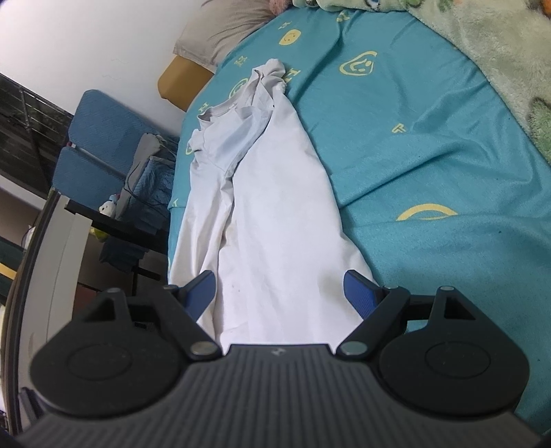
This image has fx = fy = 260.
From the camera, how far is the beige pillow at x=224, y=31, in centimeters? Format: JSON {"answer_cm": 77.6}
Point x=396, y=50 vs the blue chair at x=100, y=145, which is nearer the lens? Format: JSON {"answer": "point x=396, y=50"}
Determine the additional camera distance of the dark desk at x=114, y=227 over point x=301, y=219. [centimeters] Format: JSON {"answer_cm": 54.9}
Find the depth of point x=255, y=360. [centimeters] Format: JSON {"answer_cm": 5.1}
